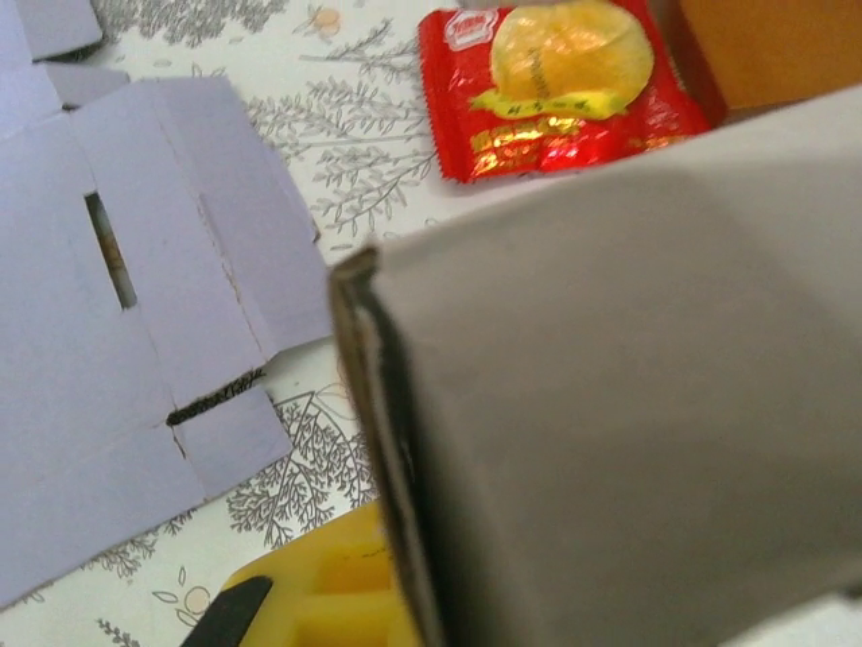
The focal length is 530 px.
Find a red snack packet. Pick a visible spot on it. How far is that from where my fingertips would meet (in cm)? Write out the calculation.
Where the fingertips would meet: at (445, 516), depth ≈ 9.4 cm
Red snack packet: at (558, 86), depth ≈ 19.7 cm
Ahead = object depth − fingertip depth = 19.7 − 9.4 = 10.3 cm
Right of the fingertips ≈ 4.4 cm
Down from the fingertips ≈ -12.4 cm
Straight-line distance = √(ahead² + right² + down²) = √(10.3² + 4.4² + (-12.4)²) = 16.7 cm
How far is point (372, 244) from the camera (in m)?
0.191
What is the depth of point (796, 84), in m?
0.191
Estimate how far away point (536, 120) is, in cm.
19.0
